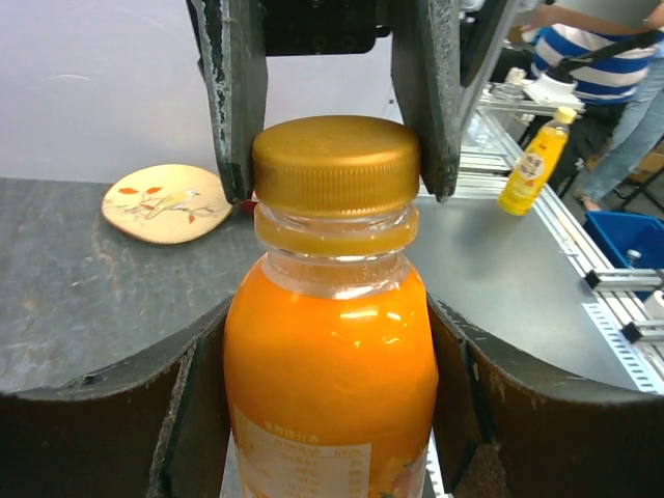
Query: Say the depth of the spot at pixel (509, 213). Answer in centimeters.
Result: 84.4 centimeters
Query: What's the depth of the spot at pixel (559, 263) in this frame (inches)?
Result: 29.9 inches
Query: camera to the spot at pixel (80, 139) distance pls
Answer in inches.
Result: 27.5 inches
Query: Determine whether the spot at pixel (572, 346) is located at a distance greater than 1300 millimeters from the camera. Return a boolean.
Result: false
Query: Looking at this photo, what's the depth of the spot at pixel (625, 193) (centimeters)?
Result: 261.0 centimeters
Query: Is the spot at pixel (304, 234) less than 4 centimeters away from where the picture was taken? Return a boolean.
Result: false
